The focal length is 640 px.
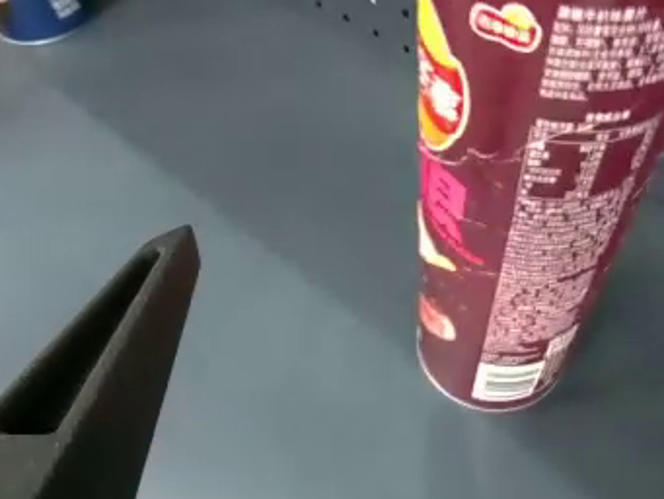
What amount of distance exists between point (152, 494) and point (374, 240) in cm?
15.1

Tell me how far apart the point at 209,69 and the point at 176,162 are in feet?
0.265

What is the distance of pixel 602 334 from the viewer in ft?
0.913

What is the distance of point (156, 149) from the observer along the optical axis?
1.229ft

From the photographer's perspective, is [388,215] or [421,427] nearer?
[421,427]

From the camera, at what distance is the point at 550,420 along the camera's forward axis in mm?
259

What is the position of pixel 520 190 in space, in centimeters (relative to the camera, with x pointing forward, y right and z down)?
(14.8, 4.5, -1.4)

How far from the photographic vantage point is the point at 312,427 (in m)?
0.267

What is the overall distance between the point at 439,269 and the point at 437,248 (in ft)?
0.035

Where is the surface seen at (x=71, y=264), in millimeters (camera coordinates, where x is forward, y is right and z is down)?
(329, -126, 8)

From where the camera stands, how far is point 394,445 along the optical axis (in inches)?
10.21

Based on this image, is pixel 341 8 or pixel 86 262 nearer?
pixel 86 262

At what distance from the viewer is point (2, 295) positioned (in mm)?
320

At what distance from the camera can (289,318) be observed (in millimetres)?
300

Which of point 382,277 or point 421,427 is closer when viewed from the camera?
point 421,427

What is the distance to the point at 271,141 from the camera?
371 mm

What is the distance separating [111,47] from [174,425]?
0.886 ft
